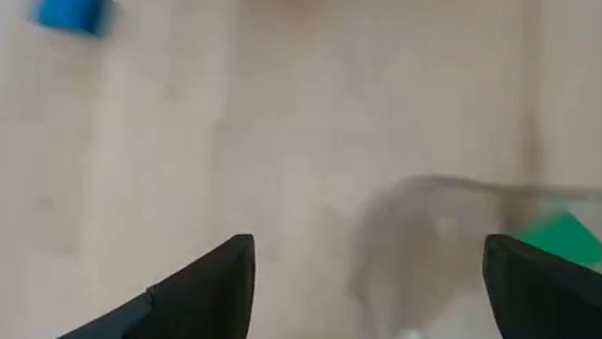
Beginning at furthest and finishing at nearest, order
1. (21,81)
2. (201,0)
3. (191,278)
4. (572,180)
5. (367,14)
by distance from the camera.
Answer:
(21,81), (201,0), (367,14), (572,180), (191,278)

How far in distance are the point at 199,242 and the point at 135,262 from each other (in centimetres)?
4.7

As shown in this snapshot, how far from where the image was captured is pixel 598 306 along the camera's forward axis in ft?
0.214

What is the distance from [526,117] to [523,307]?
0.672 ft

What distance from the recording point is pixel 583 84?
25.4 centimetres

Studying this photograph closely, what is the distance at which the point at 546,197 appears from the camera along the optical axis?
25.1 centimetres

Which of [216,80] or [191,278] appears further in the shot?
[216,80]

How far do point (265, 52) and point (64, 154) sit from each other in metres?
0.158

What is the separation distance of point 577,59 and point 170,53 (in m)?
0.257

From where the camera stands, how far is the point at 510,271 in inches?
3.46

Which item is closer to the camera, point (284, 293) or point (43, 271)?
point (284, 293)

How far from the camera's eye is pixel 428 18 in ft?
0.911

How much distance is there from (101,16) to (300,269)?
0.224 metres

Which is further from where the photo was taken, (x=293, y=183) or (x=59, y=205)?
(x=59, y=205)

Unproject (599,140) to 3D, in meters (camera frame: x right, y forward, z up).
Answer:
(0.171, 0.248, 0.017)

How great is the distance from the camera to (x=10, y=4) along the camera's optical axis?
34.7 cm

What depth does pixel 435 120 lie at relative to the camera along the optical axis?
0.270 metres

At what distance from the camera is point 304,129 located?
11.32 inches

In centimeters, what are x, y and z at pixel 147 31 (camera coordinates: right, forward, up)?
(-10.6, 32.0, 9.5)

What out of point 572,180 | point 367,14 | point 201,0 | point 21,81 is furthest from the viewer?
point 21,81

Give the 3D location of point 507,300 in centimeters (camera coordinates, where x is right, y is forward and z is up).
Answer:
(4.3, 9.0, -2.7)

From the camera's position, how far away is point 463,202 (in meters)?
0.261

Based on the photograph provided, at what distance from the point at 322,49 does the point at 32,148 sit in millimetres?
217
